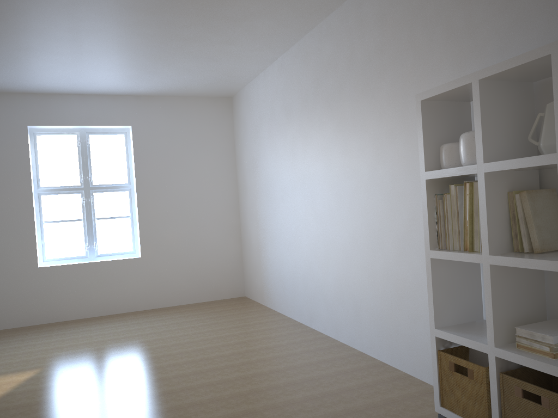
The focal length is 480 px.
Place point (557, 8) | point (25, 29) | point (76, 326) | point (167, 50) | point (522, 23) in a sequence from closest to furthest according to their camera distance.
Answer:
point (557, 8), point (522, 23), point (25, 29), point (167, 50), point (76, 326)

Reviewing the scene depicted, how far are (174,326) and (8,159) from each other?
2.84m

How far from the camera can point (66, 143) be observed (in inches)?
244

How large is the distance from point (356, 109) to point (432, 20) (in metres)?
0.98

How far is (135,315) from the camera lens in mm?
5957

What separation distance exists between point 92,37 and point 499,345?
390 cm

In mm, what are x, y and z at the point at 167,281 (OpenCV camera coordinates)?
(-1475, 862, 6397)

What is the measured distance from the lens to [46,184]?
6097mm

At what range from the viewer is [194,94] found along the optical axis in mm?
6428

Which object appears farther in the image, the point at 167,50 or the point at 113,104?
the point at 113,104

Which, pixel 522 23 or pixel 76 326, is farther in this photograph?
pixel 76 326

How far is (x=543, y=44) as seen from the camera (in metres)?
2.21

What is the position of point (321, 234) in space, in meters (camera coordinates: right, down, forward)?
(0.39, 0.17, 4.45)

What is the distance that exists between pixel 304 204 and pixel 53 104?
3456 mm

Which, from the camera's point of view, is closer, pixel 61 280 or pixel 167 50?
pixel 167 50

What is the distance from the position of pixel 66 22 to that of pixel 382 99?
2.54m

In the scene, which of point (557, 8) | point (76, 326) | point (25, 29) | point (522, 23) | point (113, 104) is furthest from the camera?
point (113, 104)

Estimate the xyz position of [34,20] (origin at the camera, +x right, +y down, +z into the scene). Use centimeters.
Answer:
(-189, -152, 373)

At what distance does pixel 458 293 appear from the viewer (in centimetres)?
258

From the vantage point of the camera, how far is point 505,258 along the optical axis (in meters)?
2.06

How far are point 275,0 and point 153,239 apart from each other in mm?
3674

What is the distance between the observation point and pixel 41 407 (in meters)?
3.19

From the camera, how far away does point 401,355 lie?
11.2 feet
